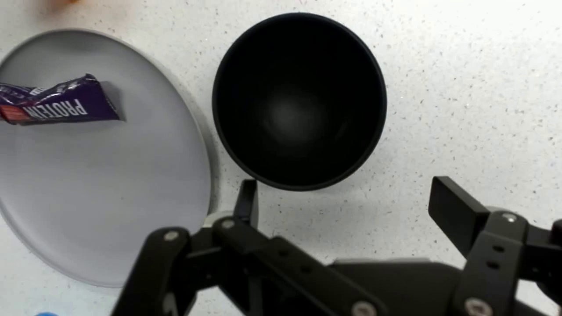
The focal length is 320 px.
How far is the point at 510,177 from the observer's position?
26.0 centimetres

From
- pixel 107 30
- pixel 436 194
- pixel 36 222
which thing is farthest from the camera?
pixel 36 222

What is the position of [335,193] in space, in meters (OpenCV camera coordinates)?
(0.047, 0.036, 0.293)

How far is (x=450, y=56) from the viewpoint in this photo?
25.0cm

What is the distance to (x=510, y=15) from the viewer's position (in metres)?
0.237

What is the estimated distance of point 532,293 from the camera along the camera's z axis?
0.901 ft

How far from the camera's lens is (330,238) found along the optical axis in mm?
303

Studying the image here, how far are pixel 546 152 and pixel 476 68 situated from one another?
8.6 centimetres

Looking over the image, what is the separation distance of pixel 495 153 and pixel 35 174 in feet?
1.493

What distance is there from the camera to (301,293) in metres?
0.076

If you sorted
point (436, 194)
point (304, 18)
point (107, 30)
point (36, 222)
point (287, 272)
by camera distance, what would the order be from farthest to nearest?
1. point (36, 222)
2. point (107, 30)
3. point (304, 18)
4. point (436, 194)
5. point (287, 272)

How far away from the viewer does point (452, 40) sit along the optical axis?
0.248 metres

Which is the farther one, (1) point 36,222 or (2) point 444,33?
(1) point 36,222

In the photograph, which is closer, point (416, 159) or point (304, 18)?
point (304, 18)

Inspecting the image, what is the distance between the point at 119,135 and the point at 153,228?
0.101 m

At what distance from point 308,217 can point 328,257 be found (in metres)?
0.044

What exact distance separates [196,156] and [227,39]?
0.370 ft

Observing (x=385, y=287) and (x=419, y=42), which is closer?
(x=385, y=287)

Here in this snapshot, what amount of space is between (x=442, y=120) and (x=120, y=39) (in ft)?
0.979

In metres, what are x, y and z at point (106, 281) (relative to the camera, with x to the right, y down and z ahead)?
(-0.196, 0.140, 0.352)

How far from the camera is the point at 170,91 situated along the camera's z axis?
298 mm

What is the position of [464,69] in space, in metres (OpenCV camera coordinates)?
(0.141, -0.067, 0.250)

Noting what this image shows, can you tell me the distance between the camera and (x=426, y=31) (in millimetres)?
250
